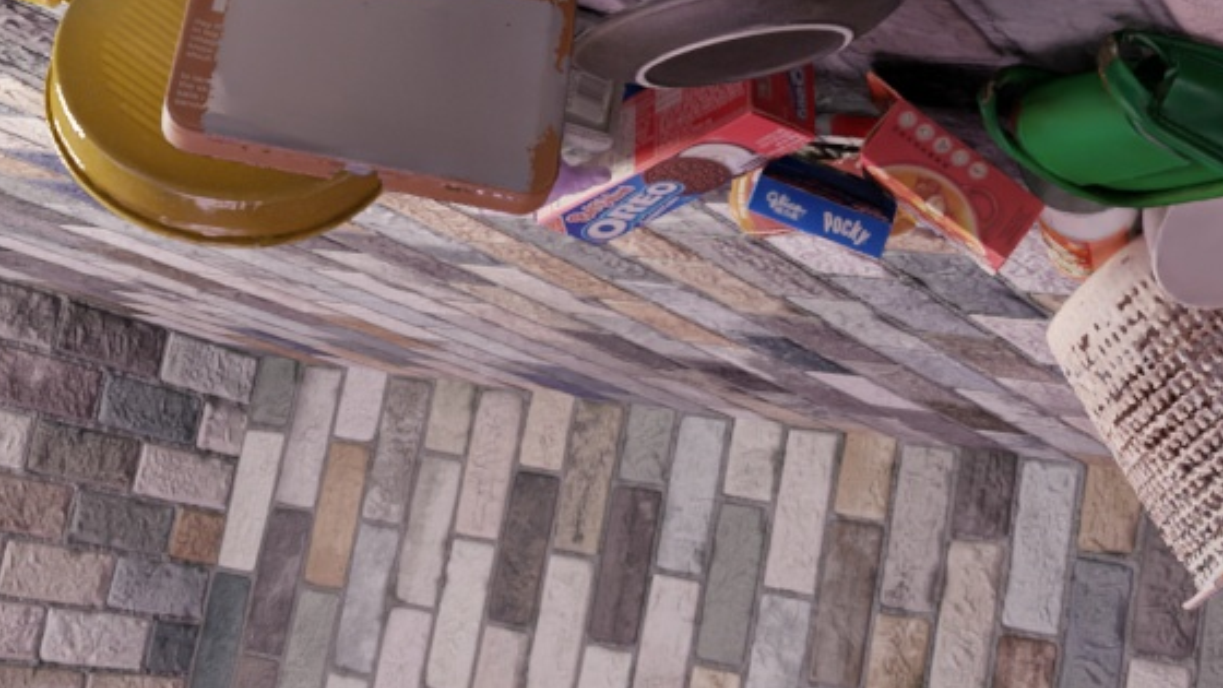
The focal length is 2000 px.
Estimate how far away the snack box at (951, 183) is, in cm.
117.7
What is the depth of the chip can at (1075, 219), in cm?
124.1
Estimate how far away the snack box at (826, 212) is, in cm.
123.9
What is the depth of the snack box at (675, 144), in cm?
121.8
